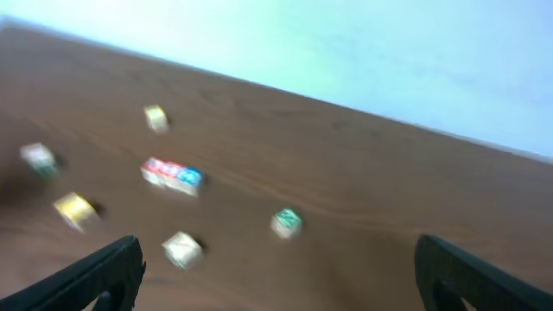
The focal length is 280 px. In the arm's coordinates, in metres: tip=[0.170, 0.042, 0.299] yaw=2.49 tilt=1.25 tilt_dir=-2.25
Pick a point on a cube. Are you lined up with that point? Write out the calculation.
Cube: at (287, 220)
Where the gripper would land if lowered straight down: below the picture
Gap right in the picture ≈ 0.040 m
Gap up in the picture ≈ 0.199 m
Picture right, in the arm's axes = (cos(yaw), sin(yaw)) = (cos(2.49), sin(2.49)) = (-0.795, 0.606)
Picture up, in the arm's axes = (-sin(yaw), cos(yaw)) = (-0.606, -0.795)
Move = gap right · picture right + gap up · picture up = 0.040 · (-0.795, 0.606) + 0.199 · (-0.606, -0.795) = (-0.152, -0.134) m
Target = tip + move = (0.170, 0.042) + (-0.152, -0.134) = (0.018, -0.092) m
Distance to move = √((-0.152)² + (-0.134)²) = 0.203 m
Lined up (within 0.02 m)? 0.203 ≥ 0.02, so no
